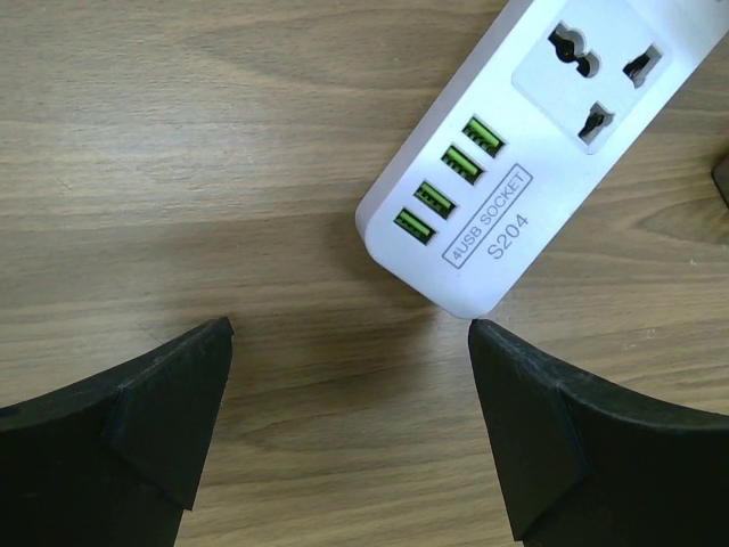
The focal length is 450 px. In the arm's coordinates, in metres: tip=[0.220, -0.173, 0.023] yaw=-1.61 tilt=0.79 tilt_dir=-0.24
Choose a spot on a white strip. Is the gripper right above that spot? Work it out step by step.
White strip: at (513, 161)
Spot straight below the gripper: (344, 320)
Gap right in the image ≈ 0.043 m
Gap up in the image ≈ 0.053 m
Image right, in the arm's axes = (cos(yaw), sin(yaw)) = (cos(-1.61), sin(-1.61)) = (-0.039, -0.999)
Image up, in the arm's axes = (-sin(yaw), cos(yaw)) = (0.999, -0.039)
Move = gap right × image right + gap up × image up = 0.043 × (-0.039, -0.999) + 0.053 × (0.999, -0.039) = (0.051, -0.045) m
New position = tip + move = (0.220, -0.173) + (0.051, -0.045) = (0.271, -0.218) m
Length of the move = √(0.051² + (-0.045)²) = 0.068 m
Lined up (within 0.02 m)? 0.068 ≥ 0.02, so no
